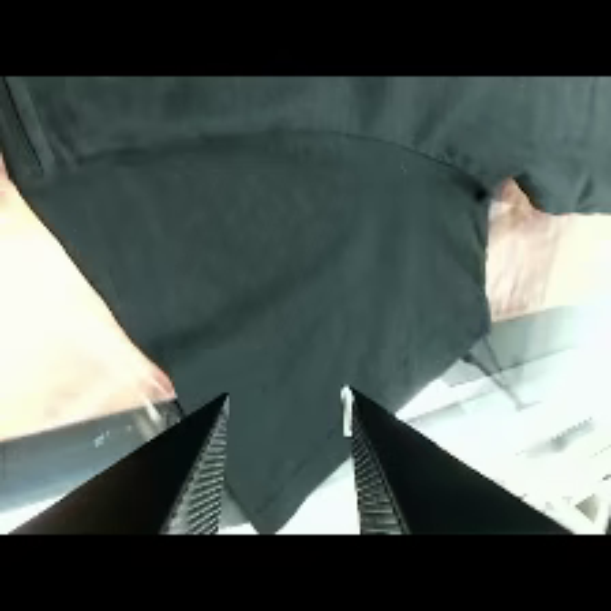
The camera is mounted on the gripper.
1. how much deeper in the frame is the surface at (298, 230) than the surface at (102, 96)
In cm, please. Answer in JSON.
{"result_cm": 7.8}
2. how much deeper in the frame is the surface at (353, 285) than the surface at (28, 396)
In cm, please. Answer in JSON.
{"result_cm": 7.3}
3. how much deeper in the frame is the surface at (402, 304) than the surface at (197, 124)
In cm, please. Answer in JSON.
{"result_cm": 12.2}
4. Less than 100 cm between the lens and the surface at (530, 424)? Answer in JSON.
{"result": true}
5. Distance between the surface at (353, 285) and the surface at (197, 124) please
In cm, please. Answer in JSON.
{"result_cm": 12.3}
